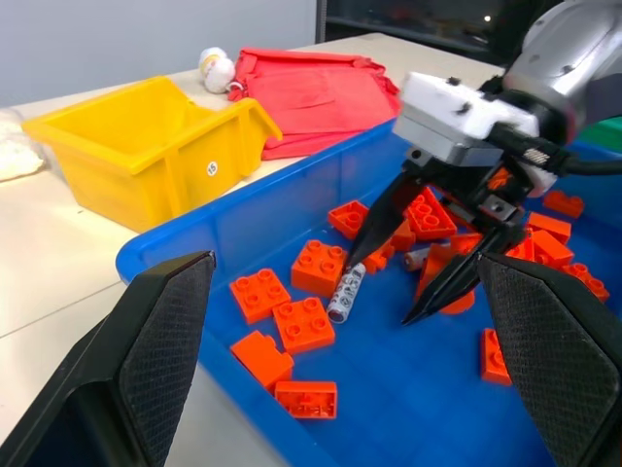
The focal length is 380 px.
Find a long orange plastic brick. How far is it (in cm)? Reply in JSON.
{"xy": [307, 399], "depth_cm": 19.1}
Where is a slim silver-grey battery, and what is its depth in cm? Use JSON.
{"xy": [342, 302], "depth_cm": 23.5}
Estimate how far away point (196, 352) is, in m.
0.086
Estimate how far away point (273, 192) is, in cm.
25.6
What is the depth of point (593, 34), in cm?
18.1
